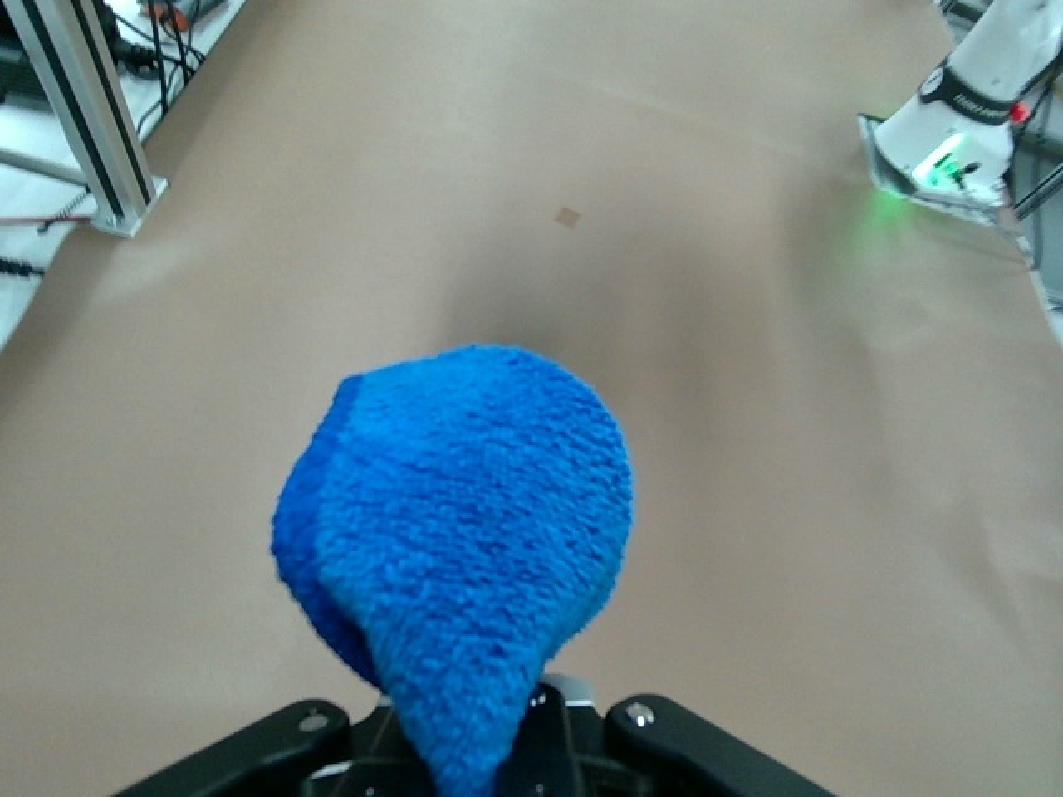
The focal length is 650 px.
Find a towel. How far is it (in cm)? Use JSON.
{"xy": [457, 532], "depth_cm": 10.1}
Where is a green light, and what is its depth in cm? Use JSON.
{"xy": [955, 140], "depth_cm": 95.9}
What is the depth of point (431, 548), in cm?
9.9
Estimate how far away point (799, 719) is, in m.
0.551
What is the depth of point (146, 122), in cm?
68.6
